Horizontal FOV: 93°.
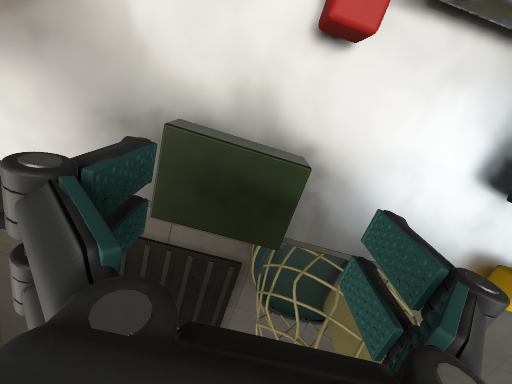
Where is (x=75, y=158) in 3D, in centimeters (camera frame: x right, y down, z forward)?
(-5.6, -1.0, 7.6)

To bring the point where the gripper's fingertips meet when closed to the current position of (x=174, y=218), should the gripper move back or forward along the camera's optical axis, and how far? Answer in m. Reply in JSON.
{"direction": "forward", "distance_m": 0.049}

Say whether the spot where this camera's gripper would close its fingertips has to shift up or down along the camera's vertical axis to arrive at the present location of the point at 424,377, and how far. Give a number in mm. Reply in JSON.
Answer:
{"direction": "down", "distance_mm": 16}

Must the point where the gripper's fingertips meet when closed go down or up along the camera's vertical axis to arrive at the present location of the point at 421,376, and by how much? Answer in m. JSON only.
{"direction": "down", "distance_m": 0.016}

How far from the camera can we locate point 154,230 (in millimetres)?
1238

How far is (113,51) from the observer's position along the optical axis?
0.164 meters

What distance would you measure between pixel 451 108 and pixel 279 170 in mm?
133

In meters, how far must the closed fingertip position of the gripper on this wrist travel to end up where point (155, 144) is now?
0.062

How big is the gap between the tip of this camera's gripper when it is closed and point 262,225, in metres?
0.052

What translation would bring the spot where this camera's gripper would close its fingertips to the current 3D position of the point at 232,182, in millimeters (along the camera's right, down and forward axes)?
(-17, -21, 38)

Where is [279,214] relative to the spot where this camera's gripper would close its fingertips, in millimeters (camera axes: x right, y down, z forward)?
(16, 1, 47)

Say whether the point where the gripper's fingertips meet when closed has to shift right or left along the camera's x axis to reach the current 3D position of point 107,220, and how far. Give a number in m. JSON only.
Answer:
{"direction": "left", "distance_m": 0.061}

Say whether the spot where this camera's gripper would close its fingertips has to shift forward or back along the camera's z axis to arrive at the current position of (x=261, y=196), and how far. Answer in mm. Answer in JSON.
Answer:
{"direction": "forward", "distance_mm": 42}

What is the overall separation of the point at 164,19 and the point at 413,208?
0.766ft

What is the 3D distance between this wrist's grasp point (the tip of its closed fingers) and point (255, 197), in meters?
0.044

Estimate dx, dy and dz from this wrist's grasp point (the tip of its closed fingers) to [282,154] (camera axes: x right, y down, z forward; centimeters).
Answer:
(1.8, -4.1, 4.4)

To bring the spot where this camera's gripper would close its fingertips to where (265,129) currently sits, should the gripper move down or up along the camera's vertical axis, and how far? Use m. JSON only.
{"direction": "up", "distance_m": 0.061}

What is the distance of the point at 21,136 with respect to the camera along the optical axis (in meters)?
0.186

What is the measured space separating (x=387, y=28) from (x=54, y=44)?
8.61 inches

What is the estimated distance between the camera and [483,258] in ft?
0.736
